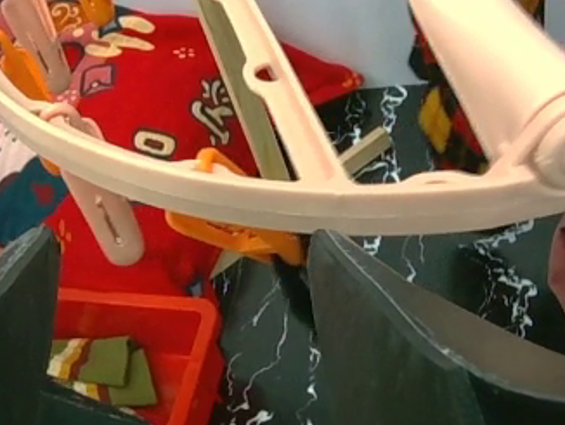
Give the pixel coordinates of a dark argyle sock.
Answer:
(439, 94)

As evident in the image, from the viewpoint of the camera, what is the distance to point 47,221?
2.086 feet

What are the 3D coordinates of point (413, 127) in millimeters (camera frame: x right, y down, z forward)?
(140, -94, 760)

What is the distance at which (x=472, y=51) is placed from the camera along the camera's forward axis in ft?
0.614

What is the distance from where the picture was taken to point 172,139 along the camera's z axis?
656 mm

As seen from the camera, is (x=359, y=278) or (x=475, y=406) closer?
(x=475, y=406)

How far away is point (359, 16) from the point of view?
29.30 inches

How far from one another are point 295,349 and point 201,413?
4.13 inches

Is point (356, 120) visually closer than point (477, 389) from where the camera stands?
No

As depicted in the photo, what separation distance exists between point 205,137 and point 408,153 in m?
0.216

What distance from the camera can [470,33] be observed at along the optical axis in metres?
0.188

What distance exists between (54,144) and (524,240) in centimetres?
51.6

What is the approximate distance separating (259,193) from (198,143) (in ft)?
1.663

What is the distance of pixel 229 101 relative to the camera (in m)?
0.722

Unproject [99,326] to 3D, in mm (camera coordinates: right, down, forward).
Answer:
(-172, 107, 631)

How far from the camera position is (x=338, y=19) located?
753 mm

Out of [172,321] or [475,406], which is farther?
[172,321]

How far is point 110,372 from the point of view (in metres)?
0.599
